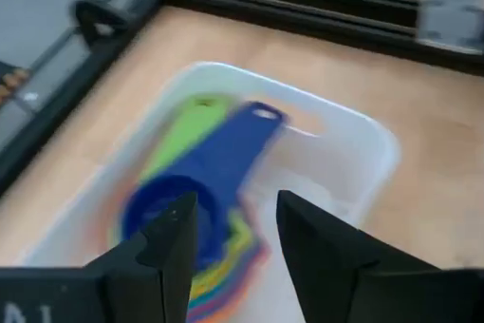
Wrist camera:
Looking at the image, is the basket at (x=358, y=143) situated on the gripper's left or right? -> right
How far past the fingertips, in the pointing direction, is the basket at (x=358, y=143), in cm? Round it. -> roughly 7 cm
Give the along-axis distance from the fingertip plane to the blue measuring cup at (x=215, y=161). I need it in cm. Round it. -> roughly 6 cm
